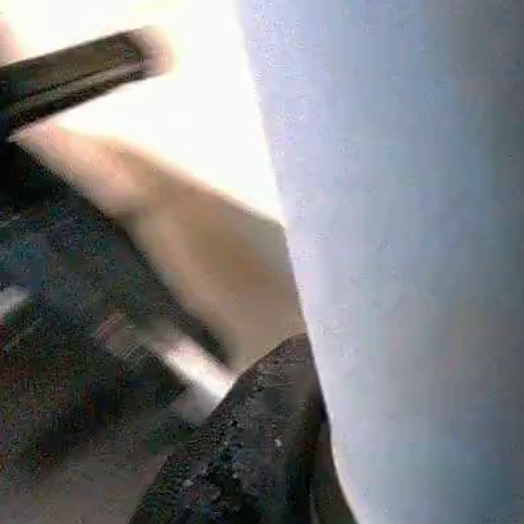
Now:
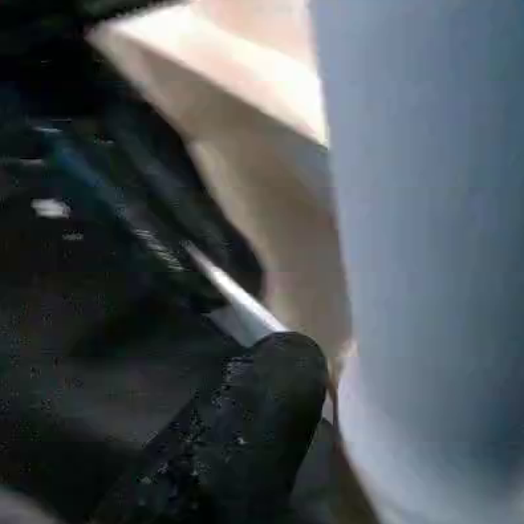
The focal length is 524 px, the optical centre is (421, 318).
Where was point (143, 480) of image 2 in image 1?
on the gripper
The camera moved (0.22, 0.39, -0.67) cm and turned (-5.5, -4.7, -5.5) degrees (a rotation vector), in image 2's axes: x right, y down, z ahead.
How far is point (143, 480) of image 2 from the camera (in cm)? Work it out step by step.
In image 1: it moves with the camera, so can't triangulate
Depth by eye ≈ 6.3 cm
